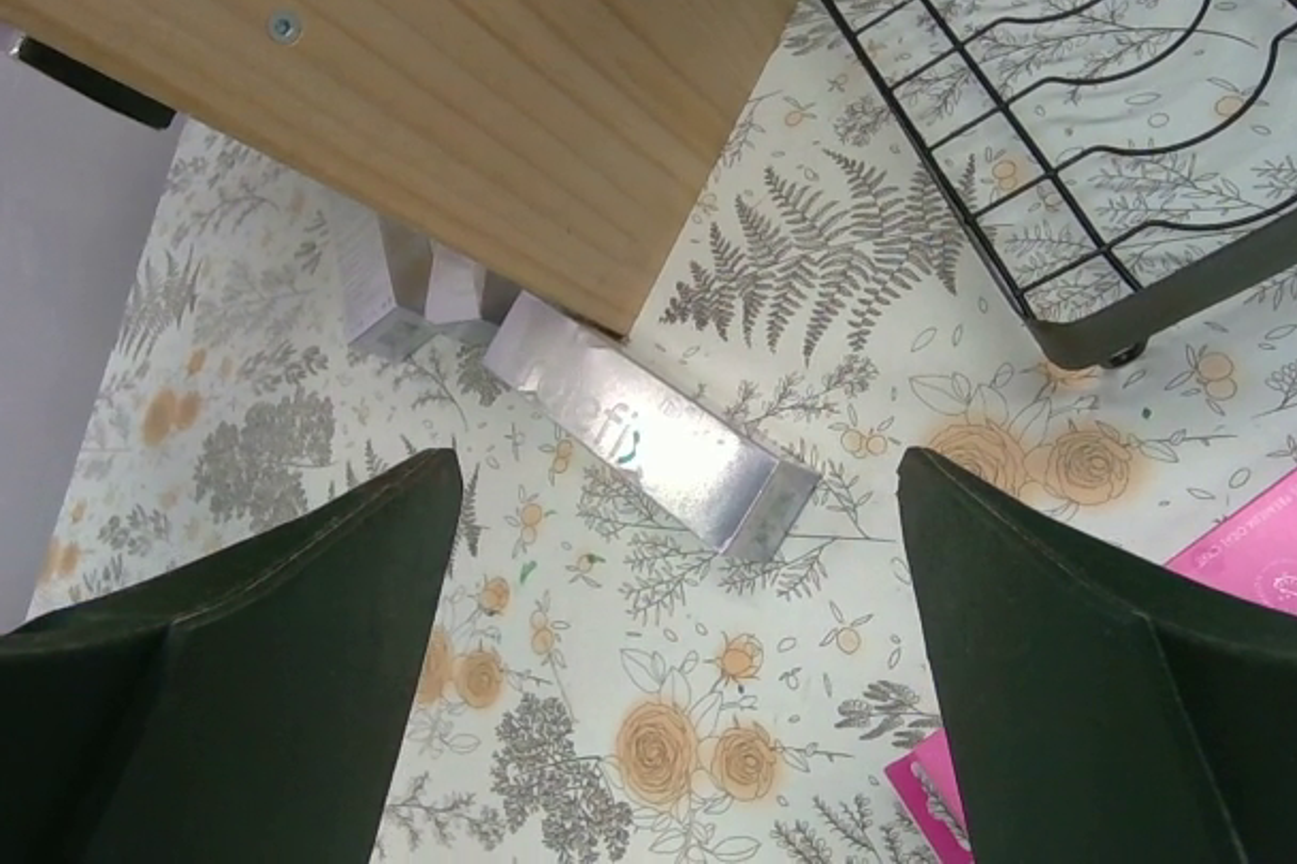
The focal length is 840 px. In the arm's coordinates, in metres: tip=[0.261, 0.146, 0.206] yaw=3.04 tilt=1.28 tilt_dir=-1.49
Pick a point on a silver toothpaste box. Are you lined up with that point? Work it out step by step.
Silver toothpaste box: at (709, 474)
Spot straight below the gripper: (965, 571)
Gap right in the image ≈ -0.083 m
Gap up in the image ≈ 0.038 m
Image right, in the arm's axes = (cos(yaw), sin(yaw)) = (cos(3.04), sin(3.04)) = (-0.995, 0.101)
Image up, in the arm's axes = (-sin(yaw), cos(yaw)) = (-0.101, -0.995)
Move = gap right * image right + gap up * image up = -0.083 * (-0.995, 0.101) + 0.038 * (-0.101, -0.995) = (0.079, -0.046) m
Target = tip + move = (0.261, 0.146) + (0.079, -0.046) = (0.340, 0.100) m
Length of the move = sqrt(0.079^2 + (-0.046)^2) = 0.091 m
Lined up (within 0.02 m)? 0.091 >= 0.02, so no
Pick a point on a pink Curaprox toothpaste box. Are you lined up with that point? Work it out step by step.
Pink Curaprox toothpaste box: at (1287, 553)
Spot straight below the gripper: (965, 571)
Gap right in the image ≈ 0.096 m
Gap up in the image ≈ -0.004 m
Image right, in the arm's axes = (cos(yaw), sin(yaw)) = (cos(3.04), sin(3.04)) = (-0.995, 0.101)
Image up, in the arm's axes = (-sin(yaw), cos(yaw)) = (-0.101, -0.995)
Move = gap right * image right + gap up * image up = 0.096 * (-0.995, 0.101) + (-0.004) * (-0.101, -0.995) = (-0.095, 0.014) m
Target = tip + move = (0.261, 0.146) + (-0.095, 0.014) = (0.166, 0.160) m
Length of the move = sqrt((-0.095)^2 + 0.014^2) = 0.096 m
Lined up (within 0.02 m)? 0.096 >= 0.02, so no
